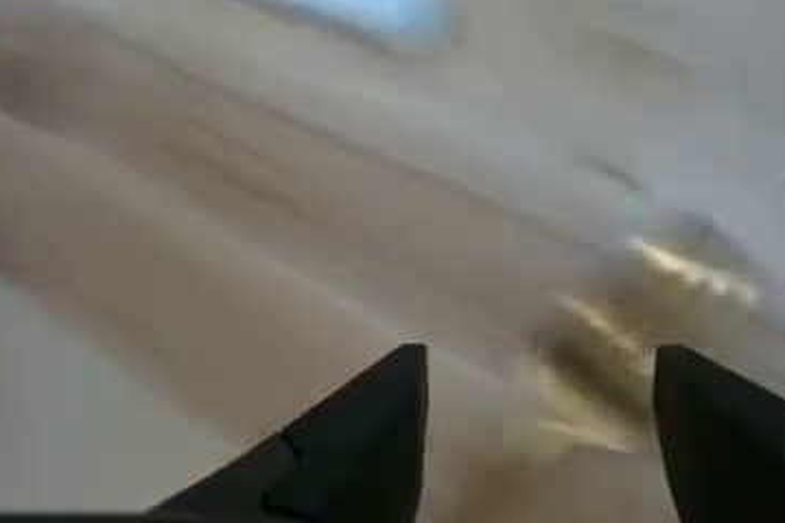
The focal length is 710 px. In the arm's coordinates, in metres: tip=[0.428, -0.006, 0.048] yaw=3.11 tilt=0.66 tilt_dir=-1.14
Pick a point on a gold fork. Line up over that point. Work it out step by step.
Gold fork: pixel (646, 316)
Spot straight below the gripper: (597, 385)
Error right in the picture ≈ 0.011 m
Error up in the picture ≈ 0.015 m
Picture right, in the arm's axes = (cos(yaw), sin(yaw)) = (cos(3.11), sin(3.11)) = (-1.000, 0.032)
Picture up, in the arm's axes = (-sin(yaw), cos(yaw)) = (-0.032, -1.000)
Move = error right · picture right + error up · picture up = 0.011 · (-1.000, 0.032) + 0.015 · (-0.032, -1.000) = (-0.011, -0.015) m
Goal = tip + move = (0.428, -0.006) + (-0.011, -0.015) = (0.417, -0.021) m
Length of the move = √((-0.011)² + (-0.015)²) = 0.019 m
Already lined up (within 0.02 m)? 0.019 < 0.02, so yes
